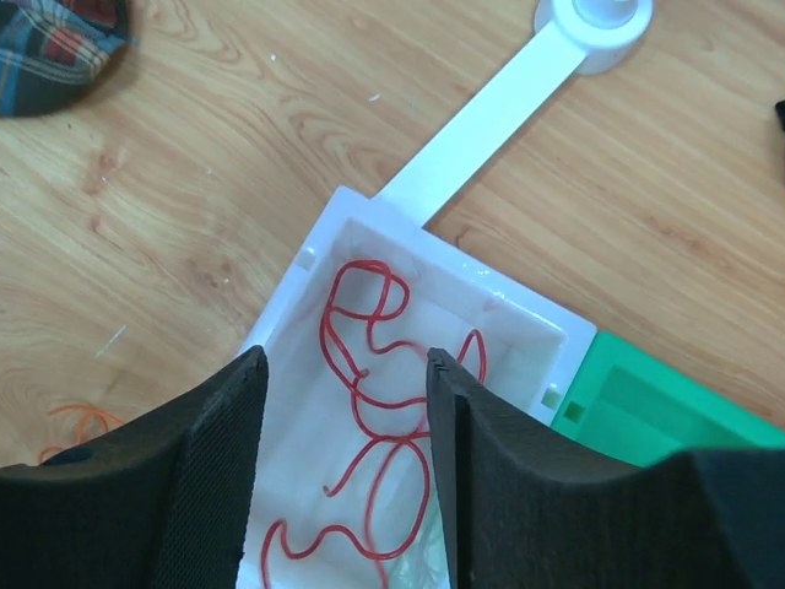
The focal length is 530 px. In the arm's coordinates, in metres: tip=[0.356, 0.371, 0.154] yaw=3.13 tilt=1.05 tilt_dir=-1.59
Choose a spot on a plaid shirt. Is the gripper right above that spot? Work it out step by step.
Plaid shirt: at (4, 58)
Spot straight below the gripper: (352, 373)
Offset right in the picture ≈ -0.193 m
Offset up in the picture ≈ 0.169 m
Picture right, in the arm's axes = (cos(yaw), sin(yaw)) = (cos(3.13), sin(3.13)) = (-1.000, 0.012)
Picture up, in the arm's axes = (-sin(yaw), cos(yaw)) = (-0.012, -1.000)
Move = offset right × picture right + offset up × picture up = -0.193 × (-1.000, 0.012) + 0.169 × (-0.012, -1.000) = (0.191, -0.171) m
Goal = tip + move = (0.356, 0.371) + (0.191, -0.171) = (0.547, 0.200) m
Length of the move = √(0.191² + (-0.171)²) = 0.256 m
Lined up (within 0.02 m)? 0.256 ≥ 0.02, so no
